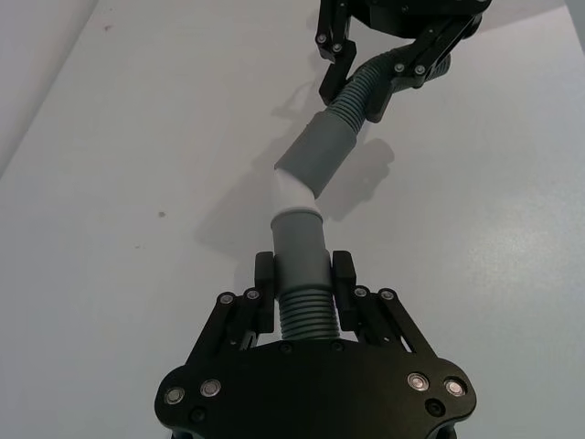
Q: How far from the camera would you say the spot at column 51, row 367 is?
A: 19.4 centimetres
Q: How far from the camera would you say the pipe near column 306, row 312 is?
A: 13.8 centimetres
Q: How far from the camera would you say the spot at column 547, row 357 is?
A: 19.5 centimetres
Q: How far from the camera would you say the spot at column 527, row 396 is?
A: 18.4 centimetres
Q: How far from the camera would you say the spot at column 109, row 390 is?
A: 18.6 centimetres
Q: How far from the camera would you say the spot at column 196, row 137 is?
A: 29.2 centimetres
